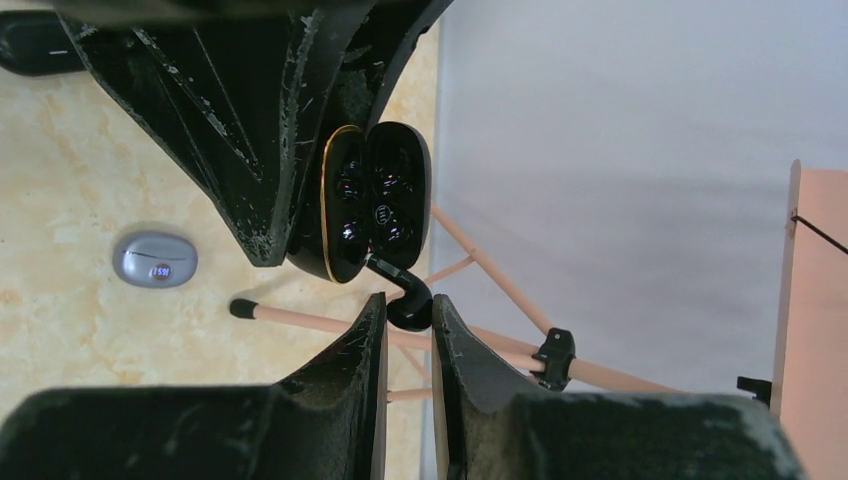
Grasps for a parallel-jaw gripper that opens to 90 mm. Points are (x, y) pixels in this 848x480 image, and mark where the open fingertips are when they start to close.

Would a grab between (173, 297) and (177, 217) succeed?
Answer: Yes

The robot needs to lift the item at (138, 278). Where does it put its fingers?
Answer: [[145, 296], [160, 219]]

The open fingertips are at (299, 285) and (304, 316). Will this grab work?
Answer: No

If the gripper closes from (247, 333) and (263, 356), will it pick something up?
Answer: No

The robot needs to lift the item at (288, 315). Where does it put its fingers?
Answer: [[300, 307], [311, 333]]

